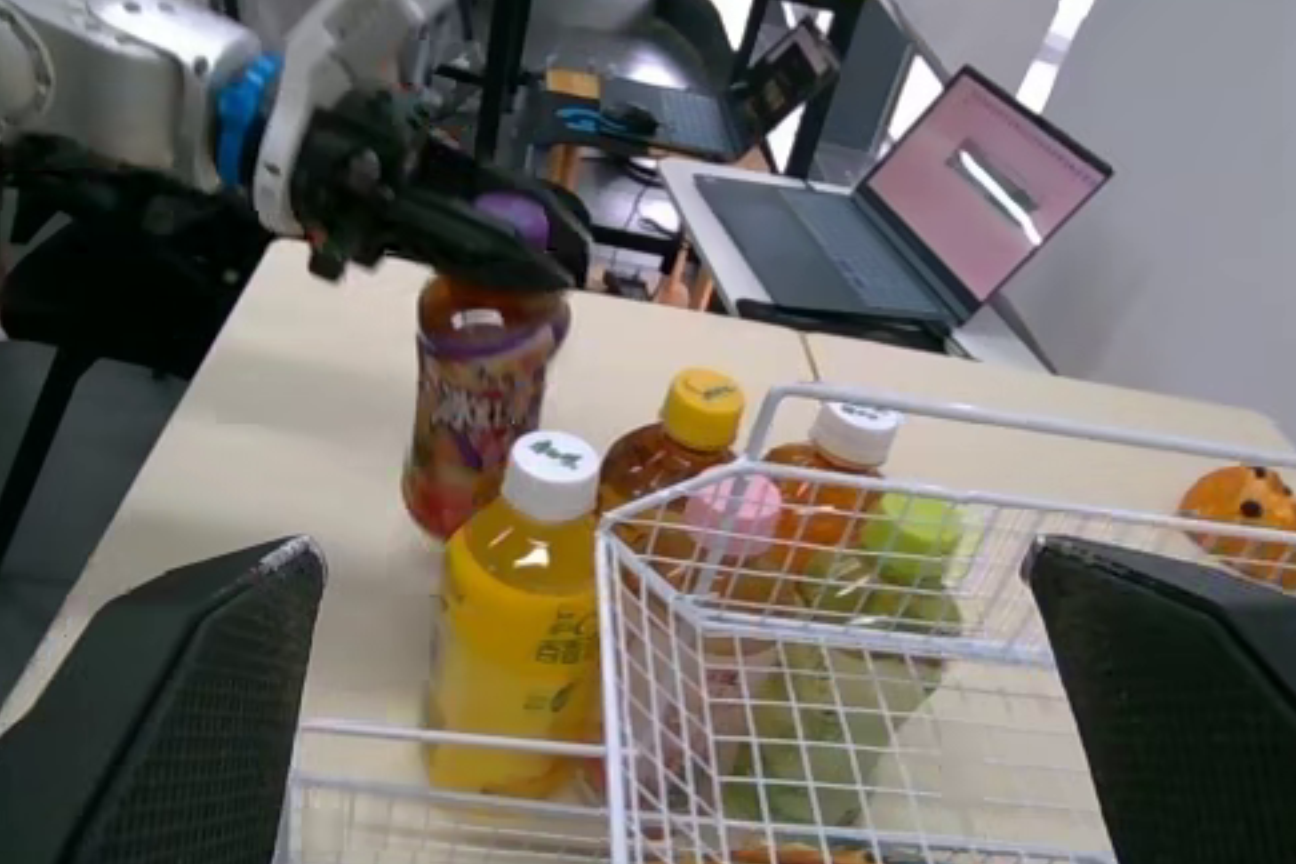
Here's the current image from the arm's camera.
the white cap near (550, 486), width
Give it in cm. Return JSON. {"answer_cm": 2.8}
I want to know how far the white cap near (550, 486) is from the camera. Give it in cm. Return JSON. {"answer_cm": 31.6}
